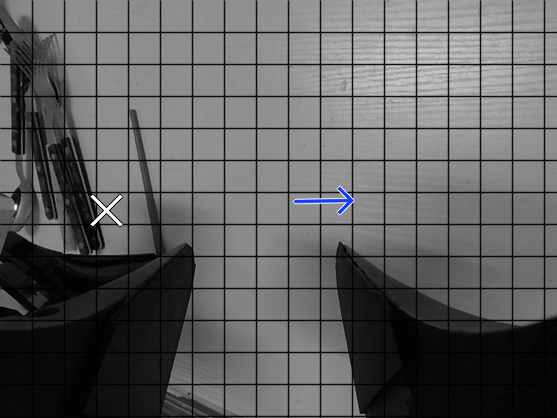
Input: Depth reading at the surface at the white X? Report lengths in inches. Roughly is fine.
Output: about 13 inches
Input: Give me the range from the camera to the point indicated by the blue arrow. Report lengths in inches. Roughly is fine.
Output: about 9 inches
